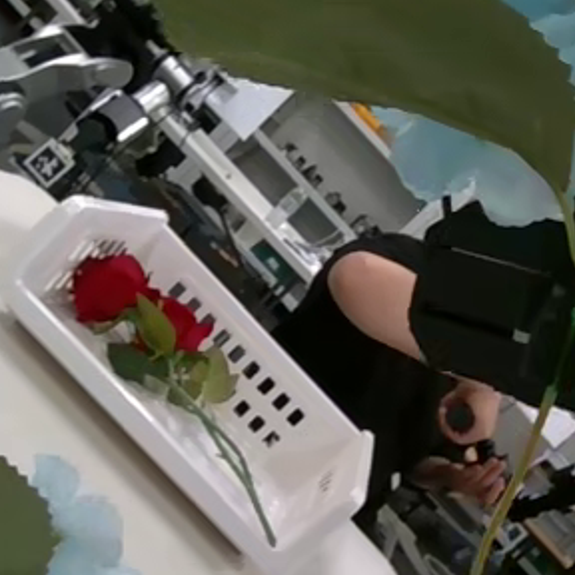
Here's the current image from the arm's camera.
Measured from the camera, the rose at pixel (96, 288) is 75 cm away.
A grasp on the rose at pixel (96, 288) requires a jaw opening of about 7 cm.
